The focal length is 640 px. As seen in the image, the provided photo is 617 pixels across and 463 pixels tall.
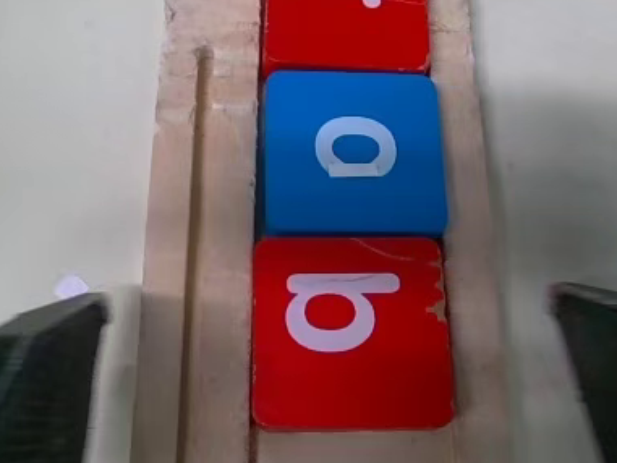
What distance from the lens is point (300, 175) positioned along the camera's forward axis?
11.1cm

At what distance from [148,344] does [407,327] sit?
4.3cm

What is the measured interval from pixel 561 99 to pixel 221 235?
0.244ft

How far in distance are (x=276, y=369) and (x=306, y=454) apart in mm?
15

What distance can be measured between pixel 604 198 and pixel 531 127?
0.02 meters

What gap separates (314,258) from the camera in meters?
0.10

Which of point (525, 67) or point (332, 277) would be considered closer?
point (332, 277)

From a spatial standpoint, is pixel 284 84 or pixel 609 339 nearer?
pixel 609 339

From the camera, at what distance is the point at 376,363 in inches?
3.88

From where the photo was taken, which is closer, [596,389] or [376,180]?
[596,389]

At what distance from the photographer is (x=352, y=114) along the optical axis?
4.55 inches

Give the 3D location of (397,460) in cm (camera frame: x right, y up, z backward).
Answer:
(1.4, -3.7, -10.1)

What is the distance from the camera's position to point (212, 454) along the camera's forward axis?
9.9cm

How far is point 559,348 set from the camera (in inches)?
4.41

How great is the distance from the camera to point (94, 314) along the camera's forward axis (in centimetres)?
8.7

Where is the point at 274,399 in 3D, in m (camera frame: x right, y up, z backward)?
(-0.005, -0.025, -0.095)

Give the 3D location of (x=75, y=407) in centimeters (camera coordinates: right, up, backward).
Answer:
(-3.0, -2.3, -7.9)

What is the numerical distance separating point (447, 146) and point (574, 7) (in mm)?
50

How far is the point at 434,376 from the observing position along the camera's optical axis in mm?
99

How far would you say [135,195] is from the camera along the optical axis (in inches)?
4.69

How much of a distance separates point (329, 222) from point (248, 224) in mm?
15
